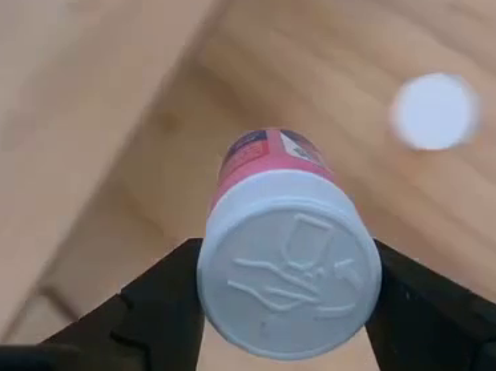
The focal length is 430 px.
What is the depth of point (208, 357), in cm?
38.0
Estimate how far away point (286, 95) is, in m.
0.353
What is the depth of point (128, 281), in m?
0.407
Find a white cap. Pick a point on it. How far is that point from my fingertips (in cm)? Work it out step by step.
Where the fingertips would meet: at (286, 255), depth ≈ 10.9 cm
White cap: at (436, 104), depth ≈ 25.5 cm
Ahead = object depth - fingertip depth = 25.5 - 10.9 = 14.6 cm
Right of the fingertips ≈ 10.3 cm
Down from the fingertips ≈ -6.4 cm
Total distance = √(ahead² + right² + down²) = √(14.6² + 10.3² + (-6.4)²) = 19.0 cm
